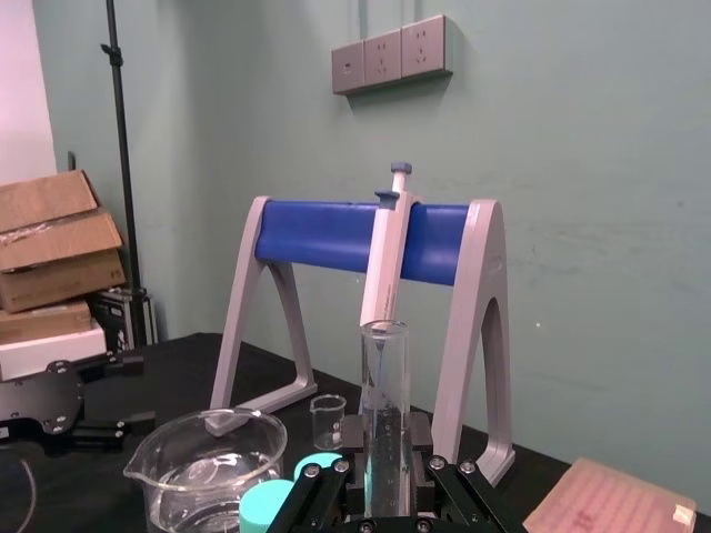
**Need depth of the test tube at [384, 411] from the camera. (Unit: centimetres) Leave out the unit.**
15.2

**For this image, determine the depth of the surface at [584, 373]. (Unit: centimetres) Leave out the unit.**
69.7

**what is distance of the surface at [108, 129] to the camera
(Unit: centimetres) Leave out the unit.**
180.0

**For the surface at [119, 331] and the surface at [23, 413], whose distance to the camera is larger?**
surface at [119, 331]

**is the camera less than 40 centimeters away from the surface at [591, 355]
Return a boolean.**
false

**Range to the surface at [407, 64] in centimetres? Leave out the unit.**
78.5

